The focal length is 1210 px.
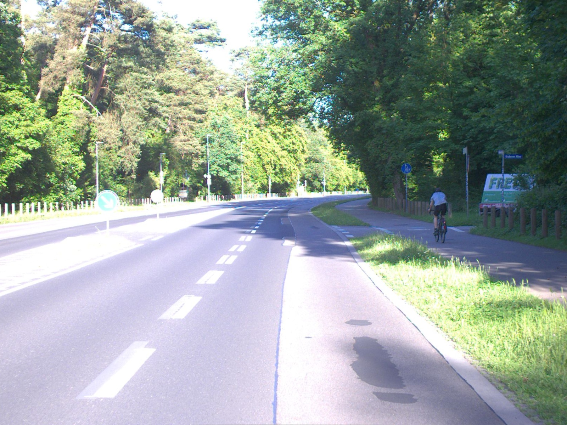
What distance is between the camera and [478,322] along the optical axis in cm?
1395

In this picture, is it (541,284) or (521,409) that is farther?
(541,284)

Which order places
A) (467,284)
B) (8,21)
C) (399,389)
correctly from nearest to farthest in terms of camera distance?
(399,389) → (467,284) → (8,21)

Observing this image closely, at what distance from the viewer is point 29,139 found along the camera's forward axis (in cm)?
7227

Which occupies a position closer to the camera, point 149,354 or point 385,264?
point 149,354

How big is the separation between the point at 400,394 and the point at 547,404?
114cm

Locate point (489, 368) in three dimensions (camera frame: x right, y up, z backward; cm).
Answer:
(184, -138, -1082)

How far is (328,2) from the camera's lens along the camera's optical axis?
2951 inches

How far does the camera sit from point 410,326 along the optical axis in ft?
46.3

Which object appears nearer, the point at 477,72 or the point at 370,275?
the point at 370,275

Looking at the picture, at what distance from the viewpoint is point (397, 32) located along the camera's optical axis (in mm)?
76062

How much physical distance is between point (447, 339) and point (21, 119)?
61.9 m

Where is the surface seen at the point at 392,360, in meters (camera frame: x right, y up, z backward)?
(1.01, -1.36, -11.19)

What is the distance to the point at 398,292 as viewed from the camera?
19016mm

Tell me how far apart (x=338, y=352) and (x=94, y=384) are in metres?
2.90

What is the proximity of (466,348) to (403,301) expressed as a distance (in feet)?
17.2

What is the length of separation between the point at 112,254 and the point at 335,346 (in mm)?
16980

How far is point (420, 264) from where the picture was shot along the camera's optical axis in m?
24.3

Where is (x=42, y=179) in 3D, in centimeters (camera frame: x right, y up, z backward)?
(-1535, 210, -7731)

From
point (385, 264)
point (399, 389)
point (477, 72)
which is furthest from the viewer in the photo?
point (477, 72)

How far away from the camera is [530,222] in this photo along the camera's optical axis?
39.2m

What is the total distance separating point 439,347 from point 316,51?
2612 inches

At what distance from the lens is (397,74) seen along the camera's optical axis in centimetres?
7448
